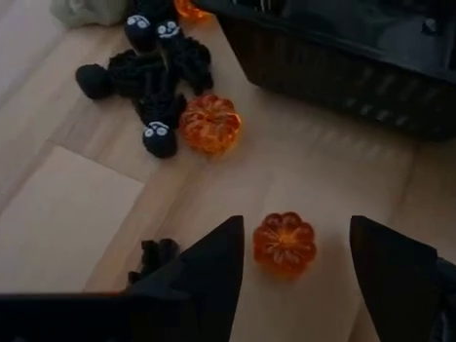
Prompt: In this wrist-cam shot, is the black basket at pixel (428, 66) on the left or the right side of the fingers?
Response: Right

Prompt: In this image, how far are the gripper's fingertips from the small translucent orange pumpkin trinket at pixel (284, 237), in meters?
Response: Approx. 0.008 m

